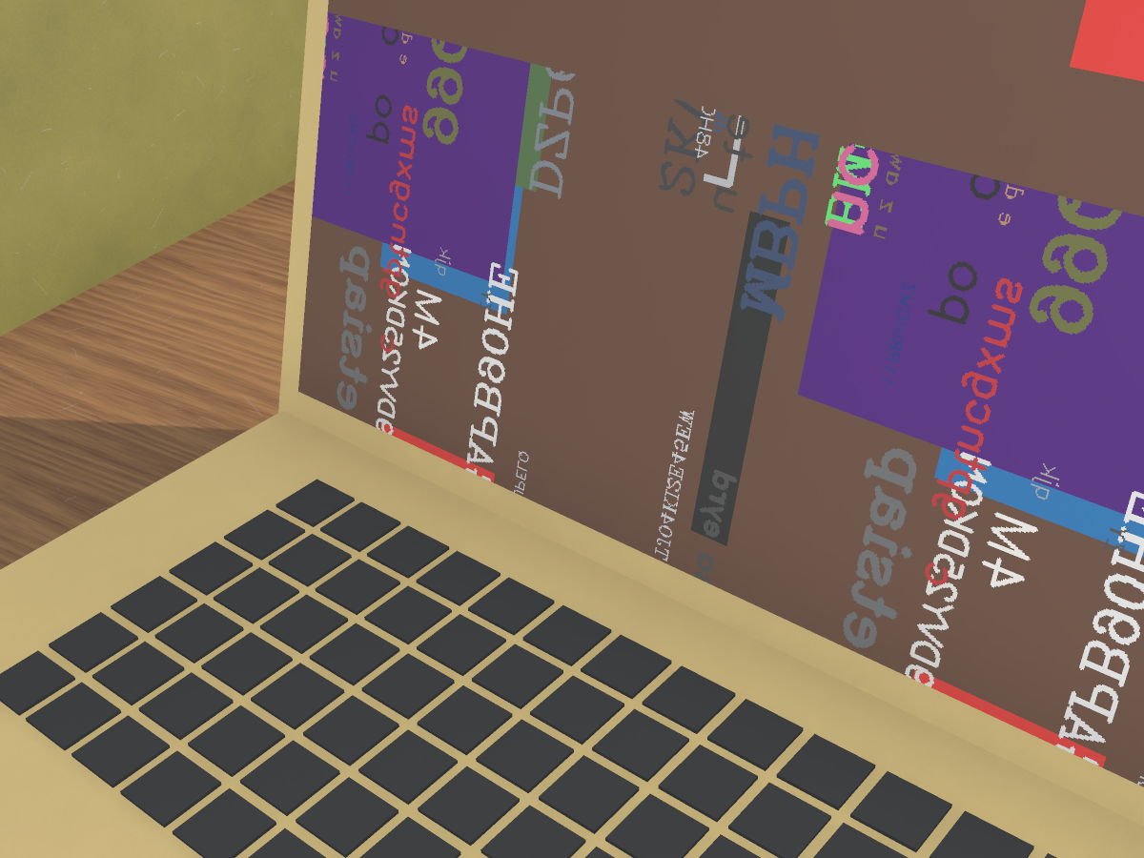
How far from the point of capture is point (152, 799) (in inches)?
12.94

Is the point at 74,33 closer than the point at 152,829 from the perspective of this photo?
No

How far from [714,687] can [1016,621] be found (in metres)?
0.073

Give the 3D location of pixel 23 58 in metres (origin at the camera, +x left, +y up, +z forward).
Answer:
(0.194, 0.131, 0.516)

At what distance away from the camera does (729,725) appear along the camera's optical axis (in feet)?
1.122

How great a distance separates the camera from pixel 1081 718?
12.50 inches

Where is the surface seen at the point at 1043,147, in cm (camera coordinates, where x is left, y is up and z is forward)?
(-9.6, 5.7, 29.8)

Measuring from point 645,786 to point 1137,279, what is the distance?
0.151m

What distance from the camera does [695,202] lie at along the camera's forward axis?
1.159ft

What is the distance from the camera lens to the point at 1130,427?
0.298 metres

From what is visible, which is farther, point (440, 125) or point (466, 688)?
point (440, 125)

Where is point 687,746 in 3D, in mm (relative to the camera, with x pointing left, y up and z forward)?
(-27, -73, 338)

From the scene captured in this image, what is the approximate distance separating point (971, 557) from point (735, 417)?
2.63 inches

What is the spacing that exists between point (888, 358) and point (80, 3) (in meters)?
0.349

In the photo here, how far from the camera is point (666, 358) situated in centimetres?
36.8

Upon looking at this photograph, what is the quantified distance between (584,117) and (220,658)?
164mm

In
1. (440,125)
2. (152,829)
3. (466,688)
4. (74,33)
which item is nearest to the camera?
(152,829)

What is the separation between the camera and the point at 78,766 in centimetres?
33.9

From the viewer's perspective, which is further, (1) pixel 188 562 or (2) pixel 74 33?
(2) pixel 74 33

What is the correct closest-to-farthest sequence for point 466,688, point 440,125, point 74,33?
1. point 466,688
2. point 440,125
3. point 74,33

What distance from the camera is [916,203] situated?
318 millimetres

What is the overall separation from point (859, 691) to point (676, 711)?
0.045m

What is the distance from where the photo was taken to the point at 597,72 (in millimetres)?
364
